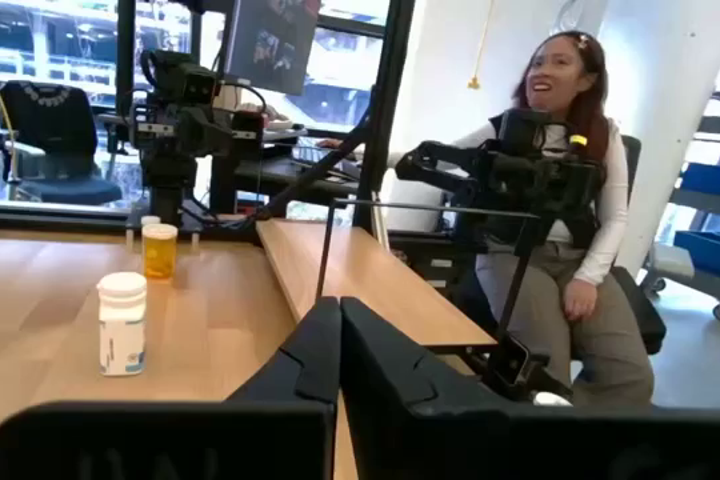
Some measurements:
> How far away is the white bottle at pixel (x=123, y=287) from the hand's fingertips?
About 30.7cm straight-line.
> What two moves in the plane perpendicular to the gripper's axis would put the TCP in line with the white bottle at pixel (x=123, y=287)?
You'd move 16.3cm left and 10.5cm down.
